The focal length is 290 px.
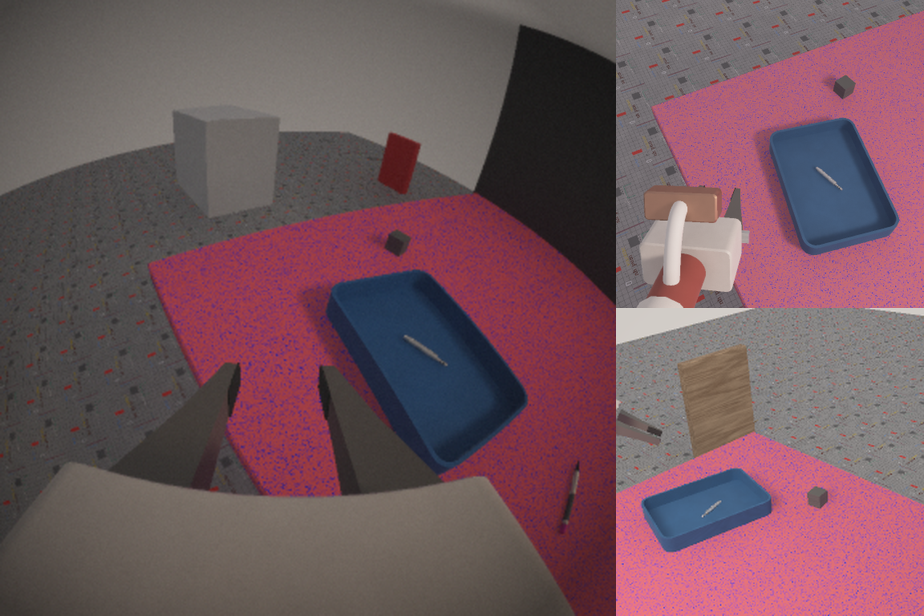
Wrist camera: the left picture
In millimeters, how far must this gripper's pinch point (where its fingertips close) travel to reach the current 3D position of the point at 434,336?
220

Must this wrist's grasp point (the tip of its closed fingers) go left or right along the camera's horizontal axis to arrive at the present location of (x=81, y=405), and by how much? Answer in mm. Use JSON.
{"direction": "left", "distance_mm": 895}

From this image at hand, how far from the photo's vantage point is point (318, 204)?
2398 millimetres

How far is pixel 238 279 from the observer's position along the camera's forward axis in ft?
1.046

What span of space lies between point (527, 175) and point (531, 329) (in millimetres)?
587

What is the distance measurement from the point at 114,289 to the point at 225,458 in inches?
43.38

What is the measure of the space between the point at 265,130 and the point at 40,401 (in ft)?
6.853

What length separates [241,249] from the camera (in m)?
0.361

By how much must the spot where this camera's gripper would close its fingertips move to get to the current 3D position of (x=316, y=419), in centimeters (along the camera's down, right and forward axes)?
(5.4, 2.2, 7.8)

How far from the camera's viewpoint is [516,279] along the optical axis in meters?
0.439

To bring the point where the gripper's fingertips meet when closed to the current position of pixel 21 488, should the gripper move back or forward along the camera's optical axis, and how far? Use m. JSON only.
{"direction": "forward", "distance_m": 0.416}

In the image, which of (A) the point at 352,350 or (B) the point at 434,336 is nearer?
(A) the point at 352,350

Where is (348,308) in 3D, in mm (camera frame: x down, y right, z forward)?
(1, 43, 309)

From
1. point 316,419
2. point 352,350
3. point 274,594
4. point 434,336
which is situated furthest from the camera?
point 434,336

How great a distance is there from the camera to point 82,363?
3.333 ft

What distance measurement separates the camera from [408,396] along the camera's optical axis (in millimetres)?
242

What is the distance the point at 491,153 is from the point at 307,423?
927 millimetres

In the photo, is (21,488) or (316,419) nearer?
(316,419)

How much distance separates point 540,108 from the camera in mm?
498

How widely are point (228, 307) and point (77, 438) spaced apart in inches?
41.71

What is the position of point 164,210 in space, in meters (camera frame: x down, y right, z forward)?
(-0.772, -1.114, 2.019)

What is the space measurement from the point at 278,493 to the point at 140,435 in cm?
98.3

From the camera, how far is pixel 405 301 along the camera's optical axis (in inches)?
13.15

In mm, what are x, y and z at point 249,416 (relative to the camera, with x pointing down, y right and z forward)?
(83, -44, 211)

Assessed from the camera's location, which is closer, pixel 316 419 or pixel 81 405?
pixel 316 419

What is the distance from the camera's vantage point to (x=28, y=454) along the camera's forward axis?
659 millimetres

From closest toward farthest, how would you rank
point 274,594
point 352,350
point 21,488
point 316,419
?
point 274,594 → point 316,419 → point 352,350 → point 21,488
